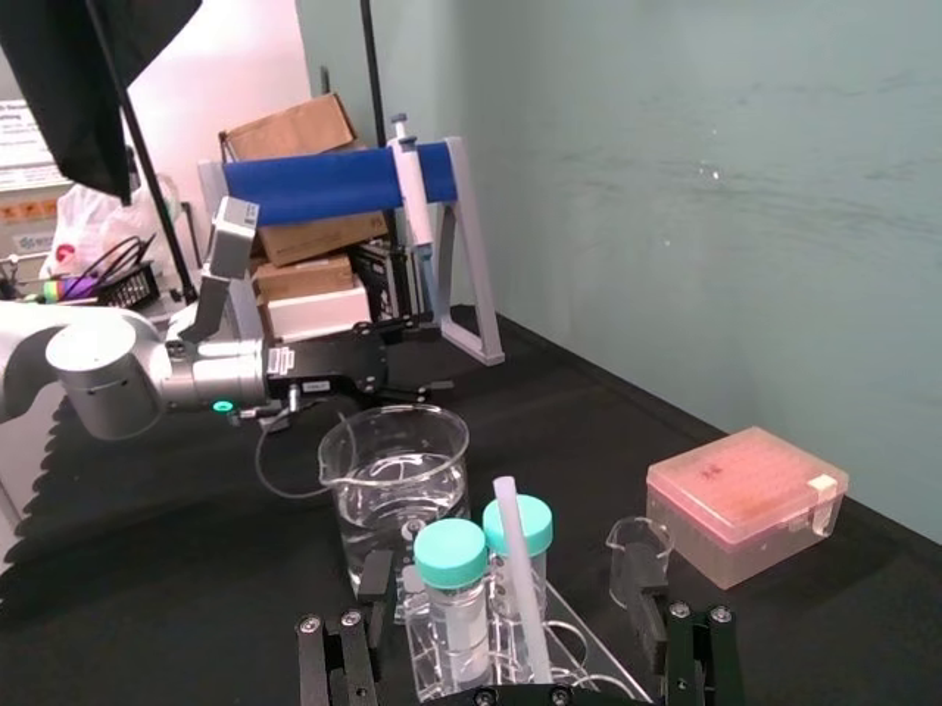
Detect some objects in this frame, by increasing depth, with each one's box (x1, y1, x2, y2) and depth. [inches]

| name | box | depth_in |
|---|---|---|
| vial with teal cap | [414, 518, 492, 694] | 10.3 |
| vial with teal cap | [483, 494, 553, 682] | 11.7 |
| pink pipette tip box | [648, 427, 848, 588] | 15.3 |
| small glass beaker | [318, 404, 470, 603] | 15.9 |
| white plastic bag | [40, 175, 180, 278] | 53.3 |
| brown cardboard box | [227, 94, 386, 266] | 71.0 |
| brown cardboard box | [253, 254, 353, 302] | 73.4 |

